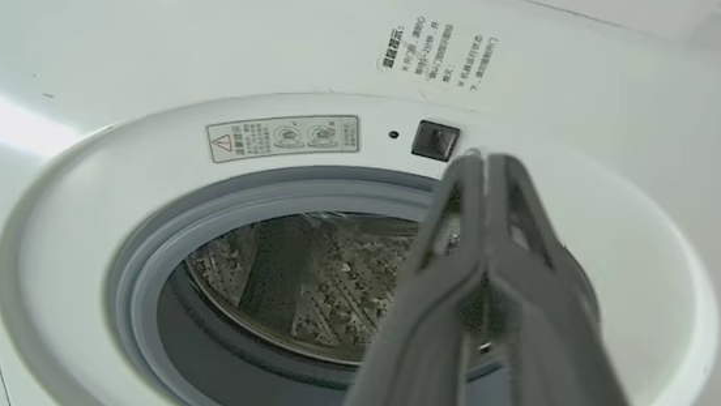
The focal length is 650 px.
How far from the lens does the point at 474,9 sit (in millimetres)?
267

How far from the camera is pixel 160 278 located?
0.45 meters

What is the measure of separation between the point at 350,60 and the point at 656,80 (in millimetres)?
142

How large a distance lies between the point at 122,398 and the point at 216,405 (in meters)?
0.07

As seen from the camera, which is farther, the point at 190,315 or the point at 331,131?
the point at 190,315

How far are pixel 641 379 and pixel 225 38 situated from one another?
399 millimetres

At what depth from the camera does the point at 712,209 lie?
329 millimetres

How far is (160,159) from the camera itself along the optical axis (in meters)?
0.38

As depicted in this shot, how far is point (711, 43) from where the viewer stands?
0.907 feet

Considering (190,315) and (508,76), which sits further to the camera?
(190,315)

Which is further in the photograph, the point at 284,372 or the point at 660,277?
the point at 284,372

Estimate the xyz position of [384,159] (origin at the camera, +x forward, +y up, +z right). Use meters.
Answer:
(0.359, 0.024, 0.013)

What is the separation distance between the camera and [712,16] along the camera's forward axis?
0.991 feet

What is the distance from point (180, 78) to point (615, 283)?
291mm

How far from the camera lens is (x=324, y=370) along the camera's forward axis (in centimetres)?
65.2

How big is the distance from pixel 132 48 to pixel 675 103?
0.830 feet

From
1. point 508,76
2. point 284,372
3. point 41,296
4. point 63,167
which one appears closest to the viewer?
point 508,76

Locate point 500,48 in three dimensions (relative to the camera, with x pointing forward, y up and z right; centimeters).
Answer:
(27.8, 6.9, 6.2)

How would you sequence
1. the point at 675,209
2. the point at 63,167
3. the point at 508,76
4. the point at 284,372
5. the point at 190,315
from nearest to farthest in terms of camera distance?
the point at 508,76
the point at 675,209
the point at 63,167
the point at 190,315
the point at 284,372

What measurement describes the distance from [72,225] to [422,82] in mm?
241

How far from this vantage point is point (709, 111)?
0.29 metres

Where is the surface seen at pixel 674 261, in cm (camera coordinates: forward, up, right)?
(38.3, -3.8, 19.6)

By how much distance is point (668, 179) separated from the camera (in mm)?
318
